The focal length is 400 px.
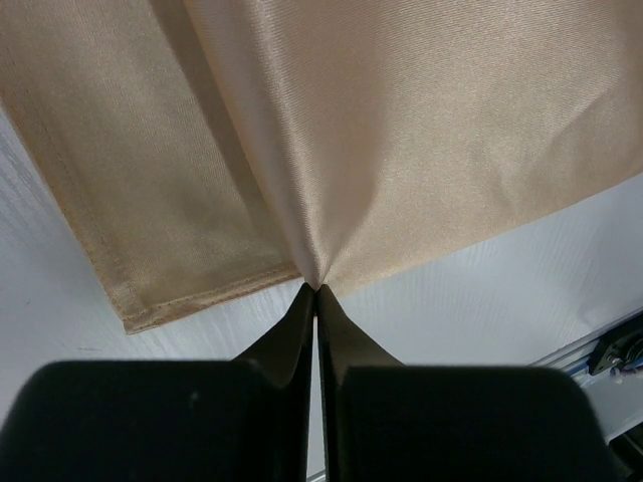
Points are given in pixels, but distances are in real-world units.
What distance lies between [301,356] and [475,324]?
20.0 centimetres

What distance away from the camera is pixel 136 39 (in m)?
0.09

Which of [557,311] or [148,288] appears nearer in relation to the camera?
[148,288]

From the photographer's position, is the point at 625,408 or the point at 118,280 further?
the point at 625,408

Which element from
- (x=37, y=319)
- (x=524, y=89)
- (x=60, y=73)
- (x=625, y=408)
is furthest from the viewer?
(x=625, y=408)

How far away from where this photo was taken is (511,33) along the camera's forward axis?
0.450 ft

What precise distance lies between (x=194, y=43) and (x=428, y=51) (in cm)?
7.5

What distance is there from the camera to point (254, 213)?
137 mm

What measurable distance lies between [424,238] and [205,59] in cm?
11.7

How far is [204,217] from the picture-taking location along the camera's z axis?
129 millimetres

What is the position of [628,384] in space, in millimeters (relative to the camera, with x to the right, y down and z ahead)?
(406, 187, 518)

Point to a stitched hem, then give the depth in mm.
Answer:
[181, 301], 143 mm

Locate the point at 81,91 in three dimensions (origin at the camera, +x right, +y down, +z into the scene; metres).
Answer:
(-0.058, -0.037, 0.094)

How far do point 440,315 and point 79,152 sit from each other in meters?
0.19

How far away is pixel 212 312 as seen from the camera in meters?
0.16

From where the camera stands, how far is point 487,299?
0.782ft

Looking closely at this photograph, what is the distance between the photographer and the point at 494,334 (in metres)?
0.27

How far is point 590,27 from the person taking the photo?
0.486 ft
